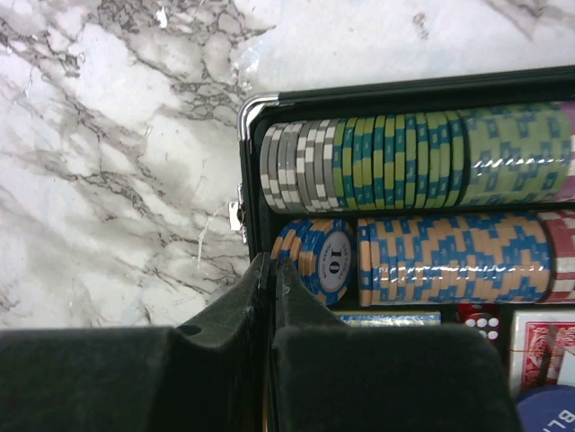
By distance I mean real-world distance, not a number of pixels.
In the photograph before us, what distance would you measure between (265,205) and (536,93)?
0.12m

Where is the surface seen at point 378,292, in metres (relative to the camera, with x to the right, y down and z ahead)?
(0.036, 0.031, 0.145)

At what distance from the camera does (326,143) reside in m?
0.14

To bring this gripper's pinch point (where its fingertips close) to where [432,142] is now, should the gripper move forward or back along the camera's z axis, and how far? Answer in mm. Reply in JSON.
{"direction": "back", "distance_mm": 19}

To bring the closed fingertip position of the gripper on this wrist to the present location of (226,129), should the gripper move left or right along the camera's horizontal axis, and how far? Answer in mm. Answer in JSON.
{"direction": "left", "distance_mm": 28}

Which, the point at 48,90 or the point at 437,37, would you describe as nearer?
the point at 437,37

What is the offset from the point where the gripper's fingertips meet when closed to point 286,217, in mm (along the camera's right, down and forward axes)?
(4, -20, 8)

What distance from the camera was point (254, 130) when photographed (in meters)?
0.15

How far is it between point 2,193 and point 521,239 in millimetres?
277

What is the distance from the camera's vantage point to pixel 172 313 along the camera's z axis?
21.4 cm

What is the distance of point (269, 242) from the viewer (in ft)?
0.51

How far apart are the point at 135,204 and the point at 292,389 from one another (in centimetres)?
19.5

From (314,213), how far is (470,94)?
0.256ft

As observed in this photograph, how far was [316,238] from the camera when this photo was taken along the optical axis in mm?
149

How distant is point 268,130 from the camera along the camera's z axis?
0.475ft

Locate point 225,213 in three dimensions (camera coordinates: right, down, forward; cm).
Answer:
(-3.6, -0.3, 19.6)

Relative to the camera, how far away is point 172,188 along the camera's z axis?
0.646ft

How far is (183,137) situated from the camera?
0.19 m

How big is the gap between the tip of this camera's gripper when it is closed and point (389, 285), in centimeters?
4.7

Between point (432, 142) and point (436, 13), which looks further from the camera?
point (436, 13)

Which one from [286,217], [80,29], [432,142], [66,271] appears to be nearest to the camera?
[432,142]

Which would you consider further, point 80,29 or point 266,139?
point 80,29

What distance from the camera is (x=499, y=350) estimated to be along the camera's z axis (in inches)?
6.46

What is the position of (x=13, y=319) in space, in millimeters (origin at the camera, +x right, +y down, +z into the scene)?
(-184, 67, 231)

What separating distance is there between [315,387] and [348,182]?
0.11 meters

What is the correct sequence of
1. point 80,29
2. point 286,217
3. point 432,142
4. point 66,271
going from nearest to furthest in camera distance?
point 432,142
point 286,217
point 80,29
point 66,271
